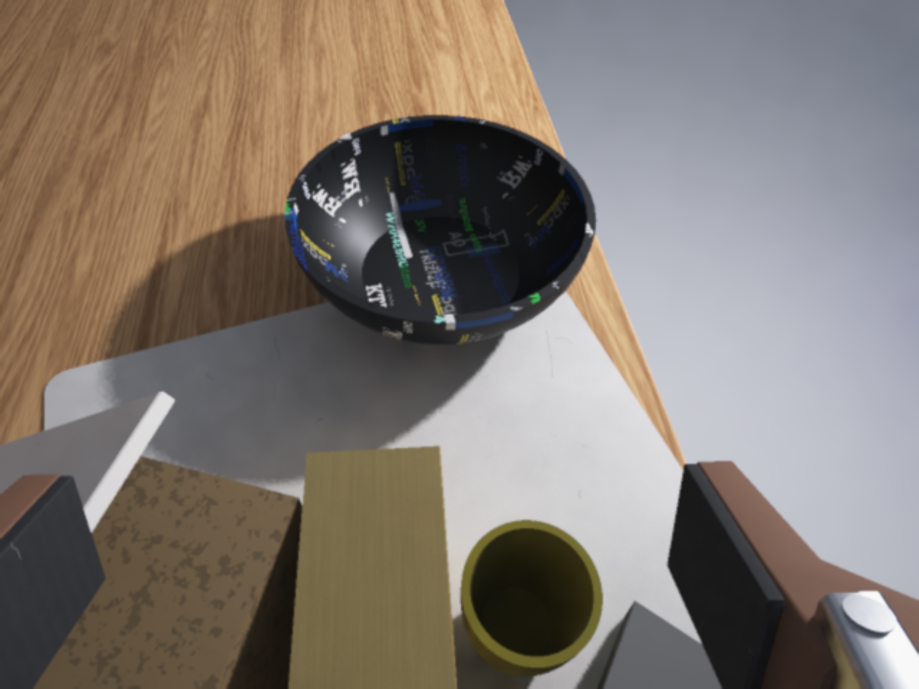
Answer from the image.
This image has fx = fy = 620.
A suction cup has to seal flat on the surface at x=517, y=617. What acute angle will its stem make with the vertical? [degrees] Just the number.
0
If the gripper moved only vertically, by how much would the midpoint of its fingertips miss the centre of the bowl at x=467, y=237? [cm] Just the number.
23.4
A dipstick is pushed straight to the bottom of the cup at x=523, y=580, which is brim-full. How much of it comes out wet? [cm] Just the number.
5.3
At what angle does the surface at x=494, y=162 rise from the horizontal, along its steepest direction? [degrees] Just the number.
64
